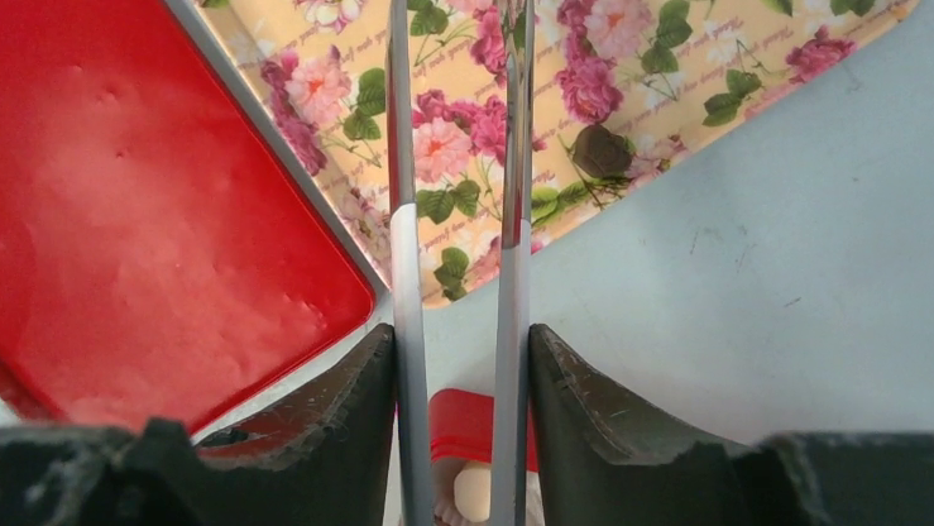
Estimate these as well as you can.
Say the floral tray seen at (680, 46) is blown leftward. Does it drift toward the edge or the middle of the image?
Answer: the middle
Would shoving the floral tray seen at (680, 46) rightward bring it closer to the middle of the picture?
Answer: no
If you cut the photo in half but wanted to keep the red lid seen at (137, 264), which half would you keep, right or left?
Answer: left
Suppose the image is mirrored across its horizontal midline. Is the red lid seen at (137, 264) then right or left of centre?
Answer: left
